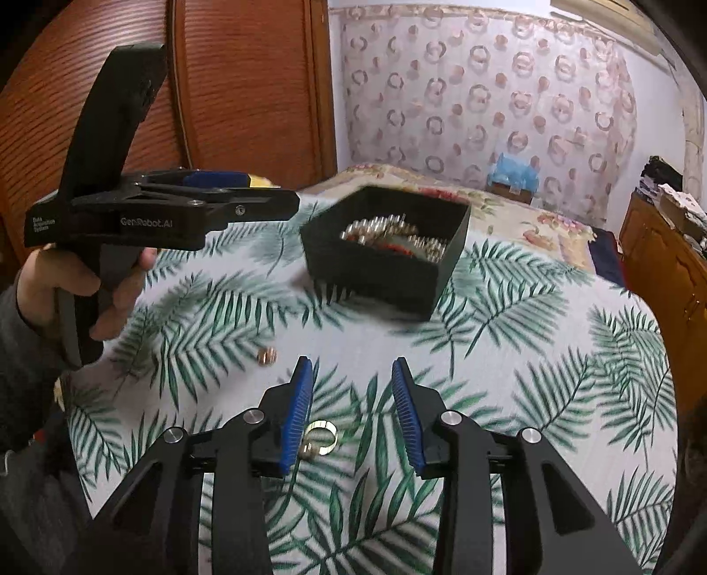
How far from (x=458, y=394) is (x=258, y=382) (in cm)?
13.9

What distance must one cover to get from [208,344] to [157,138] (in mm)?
856

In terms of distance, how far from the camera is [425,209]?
0.925ft

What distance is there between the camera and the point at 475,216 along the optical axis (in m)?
0.999

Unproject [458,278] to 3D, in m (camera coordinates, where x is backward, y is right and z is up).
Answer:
(-0.253, 0.104, 0.020)

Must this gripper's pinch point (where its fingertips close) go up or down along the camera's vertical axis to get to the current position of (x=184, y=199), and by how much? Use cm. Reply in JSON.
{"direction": "up", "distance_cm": 7.6}

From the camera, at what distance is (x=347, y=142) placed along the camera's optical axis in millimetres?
2108

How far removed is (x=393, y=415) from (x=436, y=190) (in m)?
1.253

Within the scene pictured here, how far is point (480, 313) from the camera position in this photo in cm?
21.6

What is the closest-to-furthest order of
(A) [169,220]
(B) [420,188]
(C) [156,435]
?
(A) [169,220], (C) [156,435], (B) [420,188]

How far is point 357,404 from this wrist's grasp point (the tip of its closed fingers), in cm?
4.8

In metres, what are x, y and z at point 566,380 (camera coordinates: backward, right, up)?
(-0.155, 0.165, -0.063)

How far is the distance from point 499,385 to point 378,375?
3.45 inches

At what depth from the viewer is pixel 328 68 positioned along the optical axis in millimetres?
1571

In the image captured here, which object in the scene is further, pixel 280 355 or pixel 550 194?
pixel 550 194

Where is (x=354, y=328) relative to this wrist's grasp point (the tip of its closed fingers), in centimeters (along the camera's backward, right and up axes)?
(-8.5, 0.0, 1.3)

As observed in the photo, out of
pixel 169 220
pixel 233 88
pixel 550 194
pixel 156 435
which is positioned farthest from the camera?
pixel 550 194

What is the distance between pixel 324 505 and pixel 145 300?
296mm

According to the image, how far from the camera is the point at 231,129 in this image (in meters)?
0.806

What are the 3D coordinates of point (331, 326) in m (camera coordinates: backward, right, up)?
(-0.218, -0.017, -0.022)

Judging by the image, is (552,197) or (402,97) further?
(402,97)

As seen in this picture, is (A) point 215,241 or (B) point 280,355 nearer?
(B) point 280,355

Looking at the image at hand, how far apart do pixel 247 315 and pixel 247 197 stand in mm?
133

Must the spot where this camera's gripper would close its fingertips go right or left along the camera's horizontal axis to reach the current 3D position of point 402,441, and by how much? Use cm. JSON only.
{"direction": "right", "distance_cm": 2.9}

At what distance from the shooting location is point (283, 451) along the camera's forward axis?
67 mm

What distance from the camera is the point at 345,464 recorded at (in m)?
0.136

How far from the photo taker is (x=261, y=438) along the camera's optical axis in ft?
0.231
